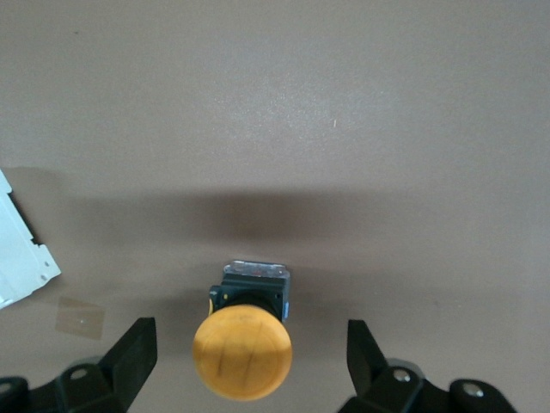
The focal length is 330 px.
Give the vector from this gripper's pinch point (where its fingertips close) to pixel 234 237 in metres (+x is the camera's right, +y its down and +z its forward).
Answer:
(-0.015, -0.042, 0.035)

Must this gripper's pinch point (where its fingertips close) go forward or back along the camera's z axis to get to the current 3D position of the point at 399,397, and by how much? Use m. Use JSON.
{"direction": "back", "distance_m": 0.068}

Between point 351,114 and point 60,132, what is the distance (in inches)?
6.66

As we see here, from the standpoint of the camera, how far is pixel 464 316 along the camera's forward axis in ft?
0.666

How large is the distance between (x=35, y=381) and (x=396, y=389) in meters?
0.230

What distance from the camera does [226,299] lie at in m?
0.160

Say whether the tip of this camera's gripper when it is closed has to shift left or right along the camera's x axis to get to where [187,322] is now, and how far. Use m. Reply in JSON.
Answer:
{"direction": "left", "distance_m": 0.045}

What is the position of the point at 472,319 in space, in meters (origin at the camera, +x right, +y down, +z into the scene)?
(0.120, 0.069, 0.203)

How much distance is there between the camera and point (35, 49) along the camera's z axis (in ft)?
0.612

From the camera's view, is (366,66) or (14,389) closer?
(14,389)

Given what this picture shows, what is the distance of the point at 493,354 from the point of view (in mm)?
206

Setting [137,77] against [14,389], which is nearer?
[14,389]

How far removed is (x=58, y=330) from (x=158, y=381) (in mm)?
71

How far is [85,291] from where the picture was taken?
20.4 centimetres

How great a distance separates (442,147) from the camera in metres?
0.190

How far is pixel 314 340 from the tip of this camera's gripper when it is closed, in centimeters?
5.9

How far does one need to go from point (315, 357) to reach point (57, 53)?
23.5 centimetres

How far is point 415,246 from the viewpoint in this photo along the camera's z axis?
19.8cm

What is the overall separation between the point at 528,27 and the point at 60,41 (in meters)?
0.260

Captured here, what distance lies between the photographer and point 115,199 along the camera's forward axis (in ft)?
0.646

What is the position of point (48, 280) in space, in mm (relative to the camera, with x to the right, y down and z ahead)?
(-134, 42, 193)

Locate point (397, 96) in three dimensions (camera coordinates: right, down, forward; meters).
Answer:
(0.068, -0.063, 0.187)

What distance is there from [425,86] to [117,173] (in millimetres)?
185

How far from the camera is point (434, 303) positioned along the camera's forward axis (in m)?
0.202
